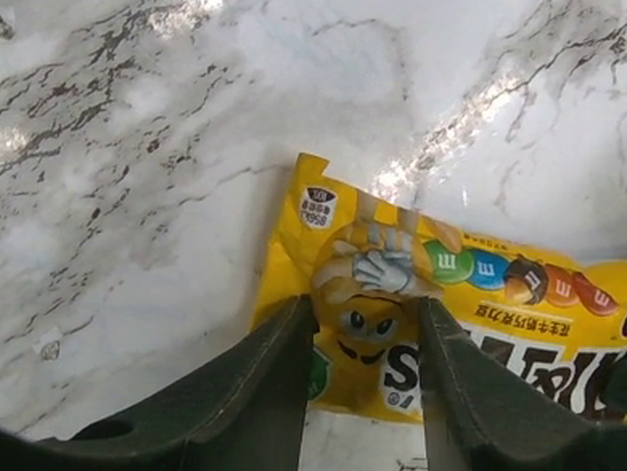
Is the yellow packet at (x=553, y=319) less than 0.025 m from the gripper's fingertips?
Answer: no
